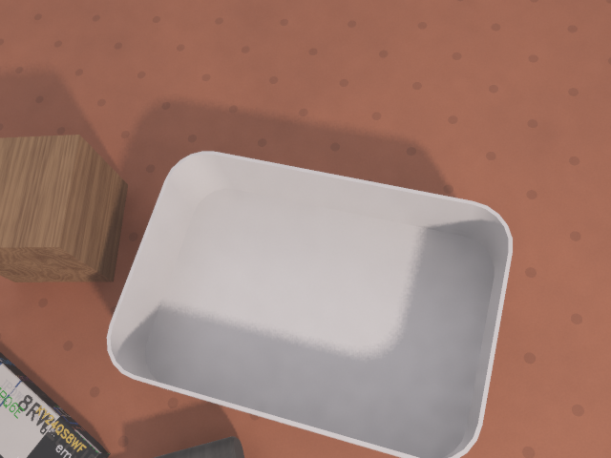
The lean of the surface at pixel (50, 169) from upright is 90°.
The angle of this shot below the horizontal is 68°.
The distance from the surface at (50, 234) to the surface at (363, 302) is 15 centimetres.
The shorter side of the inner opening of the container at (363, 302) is 11 centimetres.
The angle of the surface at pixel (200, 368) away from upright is 90°.
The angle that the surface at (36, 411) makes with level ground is 0°.
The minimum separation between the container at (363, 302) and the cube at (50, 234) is 3 centimetres.
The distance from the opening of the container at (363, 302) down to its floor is 4 centimetres.
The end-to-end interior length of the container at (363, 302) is 16 centimetres.
